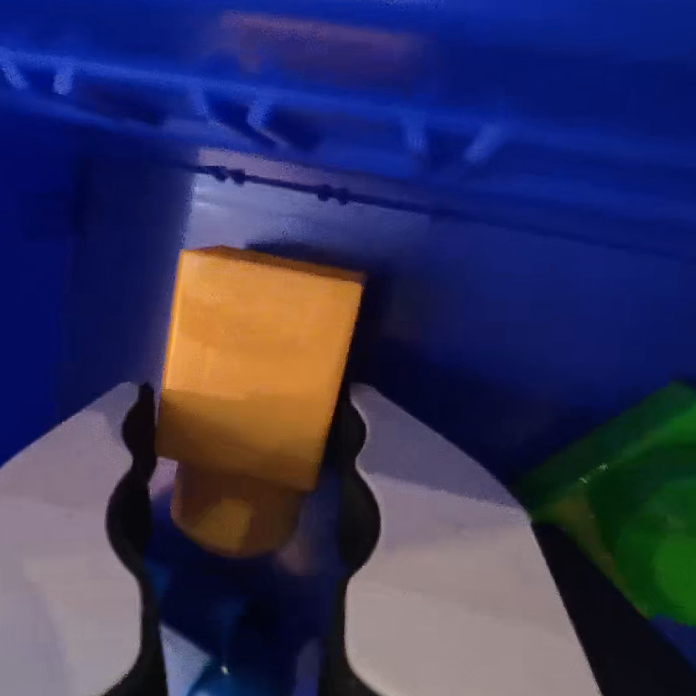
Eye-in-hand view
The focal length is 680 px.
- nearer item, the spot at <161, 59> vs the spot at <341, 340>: the spot at <161, 59>
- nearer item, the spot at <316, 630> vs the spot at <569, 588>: the spot at <569, 588>
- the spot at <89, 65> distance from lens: 7.1 cm
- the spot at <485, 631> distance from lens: 7.5 cm
